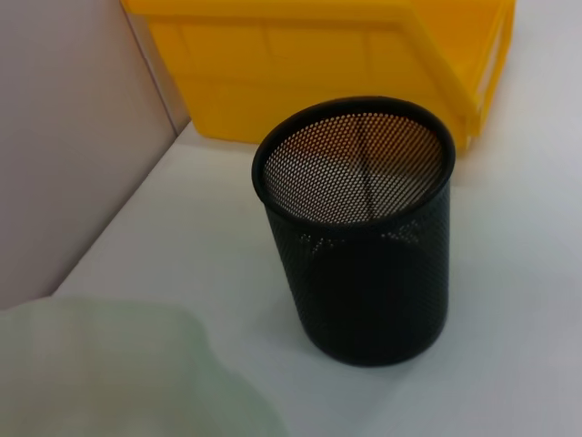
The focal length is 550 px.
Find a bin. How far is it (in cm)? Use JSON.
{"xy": [318, 64], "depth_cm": 32.6}
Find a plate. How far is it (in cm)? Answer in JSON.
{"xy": [119, 373], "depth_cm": 26.2}
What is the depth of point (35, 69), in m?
0.319
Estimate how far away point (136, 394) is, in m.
0.263
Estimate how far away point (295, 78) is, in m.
0.343
